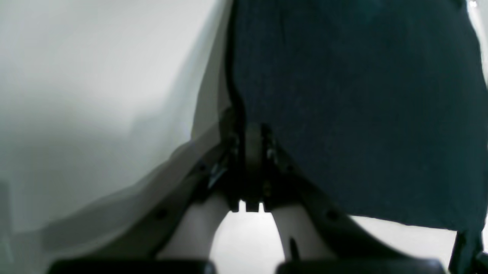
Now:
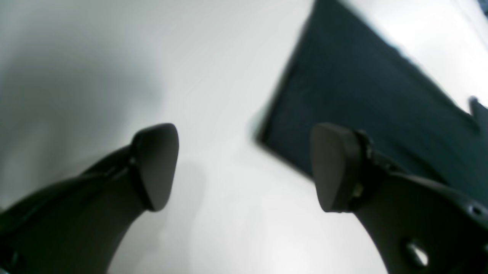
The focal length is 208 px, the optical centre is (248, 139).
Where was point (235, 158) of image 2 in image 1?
[151, 21]
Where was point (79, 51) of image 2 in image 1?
out of view
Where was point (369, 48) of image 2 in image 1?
out of view
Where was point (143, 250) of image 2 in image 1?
out of view
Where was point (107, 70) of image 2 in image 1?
out of view
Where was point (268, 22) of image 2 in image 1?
out of view
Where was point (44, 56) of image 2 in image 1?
out of view
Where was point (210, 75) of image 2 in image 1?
out of view
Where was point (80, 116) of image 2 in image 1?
out of view
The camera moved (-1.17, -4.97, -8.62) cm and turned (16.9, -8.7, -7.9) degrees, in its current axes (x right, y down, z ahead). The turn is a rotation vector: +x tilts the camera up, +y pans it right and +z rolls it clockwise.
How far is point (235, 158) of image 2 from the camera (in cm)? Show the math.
In image 1: (151, 21)
Lens distortion: small
Without the rotation = (151, 21) rotated by (-16.9, 8.7, 7.9) degrees = (206, 88)
Shift in y = 88 - 158 = -70 px
Pixels from centre = 88 - 139 = -51 px
Depth = (focal length · move down - pixels from centre · move ahead) / shift = (208 · (-4.97) - (-51) · (-8.62)) / (-70) = (-1033.76 - 439.62) / (-70) = -1473.38 / (-70) = 21.0 cm
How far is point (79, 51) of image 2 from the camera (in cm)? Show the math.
In image 1: out of view, so can't triangulate
Estimated depth ≈ 18.7 cm
